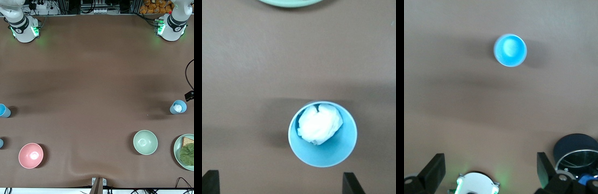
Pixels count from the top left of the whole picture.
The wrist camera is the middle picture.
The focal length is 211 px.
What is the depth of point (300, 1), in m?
0.279
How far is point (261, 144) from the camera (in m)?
0.326
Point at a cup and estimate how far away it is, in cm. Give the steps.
Position in the image: (336, 147)
Endpoints: (299, 158), (346, 110)
Apparent size = sqrt((346 - 299)**2 + (158 - 110)**2) = 67 px
Physical size ~ 8.0 cm
Distance = focal length * physical size / apparent size = 211 * 8.0 / 67 = 25.2 cm
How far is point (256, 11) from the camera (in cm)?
29.5
